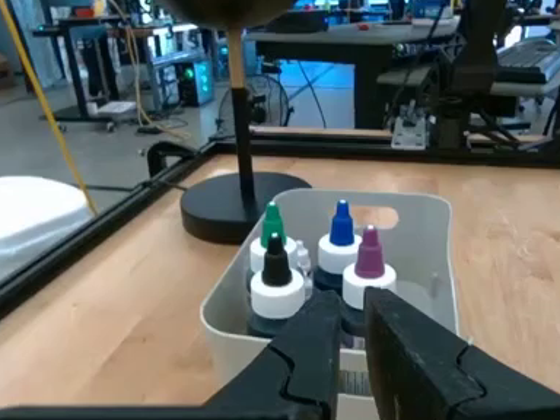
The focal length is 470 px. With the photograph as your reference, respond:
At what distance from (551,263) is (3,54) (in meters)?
6.600

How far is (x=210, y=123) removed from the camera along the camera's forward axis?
162.23 inches

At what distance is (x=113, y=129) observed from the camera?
4.236m

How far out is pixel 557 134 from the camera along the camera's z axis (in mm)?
646

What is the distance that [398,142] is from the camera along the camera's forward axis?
2.351 ft

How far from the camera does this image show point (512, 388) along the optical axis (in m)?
0.058

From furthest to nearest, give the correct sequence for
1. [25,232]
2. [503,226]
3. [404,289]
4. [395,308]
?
1. [25,232]
2. [503,226]
3. [404,289]
4. [395,308]

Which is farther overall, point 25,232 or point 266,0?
point 25,232

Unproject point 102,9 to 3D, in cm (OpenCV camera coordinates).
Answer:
(-152.5, -173.1, 416.2)

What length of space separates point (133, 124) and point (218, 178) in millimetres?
4036

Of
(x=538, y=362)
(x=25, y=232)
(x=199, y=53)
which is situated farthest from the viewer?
(x=199, y=53)

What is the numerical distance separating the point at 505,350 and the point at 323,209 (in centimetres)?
17.2

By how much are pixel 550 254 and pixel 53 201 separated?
1.160 meters

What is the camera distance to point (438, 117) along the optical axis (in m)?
0.688

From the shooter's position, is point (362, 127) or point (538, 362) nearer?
point (538, 362)

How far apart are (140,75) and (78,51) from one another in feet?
1.987

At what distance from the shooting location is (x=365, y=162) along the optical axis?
70.5 cm

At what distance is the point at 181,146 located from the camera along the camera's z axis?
713 mm

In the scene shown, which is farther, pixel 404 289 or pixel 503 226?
pixel 503 226

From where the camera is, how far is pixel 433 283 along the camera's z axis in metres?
0.368

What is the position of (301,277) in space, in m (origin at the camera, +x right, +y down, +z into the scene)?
(0.011, 0.035, 0.240)

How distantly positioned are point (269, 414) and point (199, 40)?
5.254 m

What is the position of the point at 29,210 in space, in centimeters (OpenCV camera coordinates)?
(-61.7, 0.2, 119.4)
